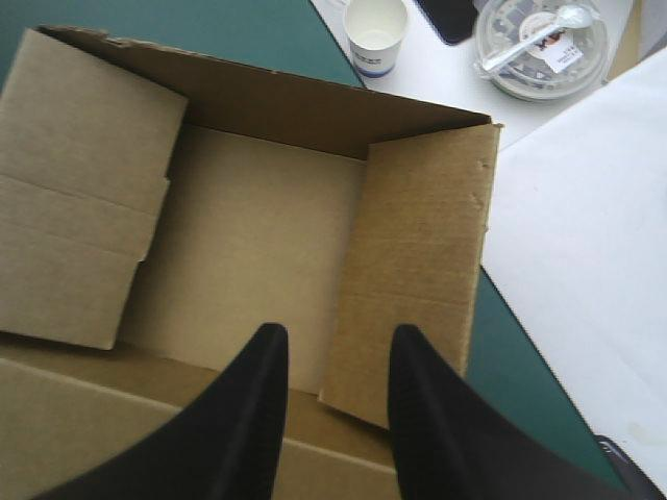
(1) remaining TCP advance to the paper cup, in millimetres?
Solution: 434
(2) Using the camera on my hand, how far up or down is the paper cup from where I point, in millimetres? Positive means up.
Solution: 73
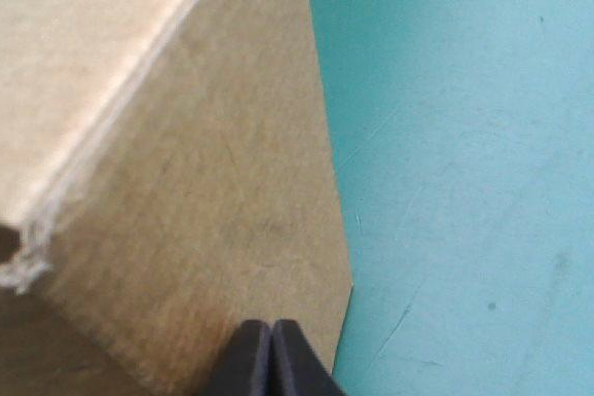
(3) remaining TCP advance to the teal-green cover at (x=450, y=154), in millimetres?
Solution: 162
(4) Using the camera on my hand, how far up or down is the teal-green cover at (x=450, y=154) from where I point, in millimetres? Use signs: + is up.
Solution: 12
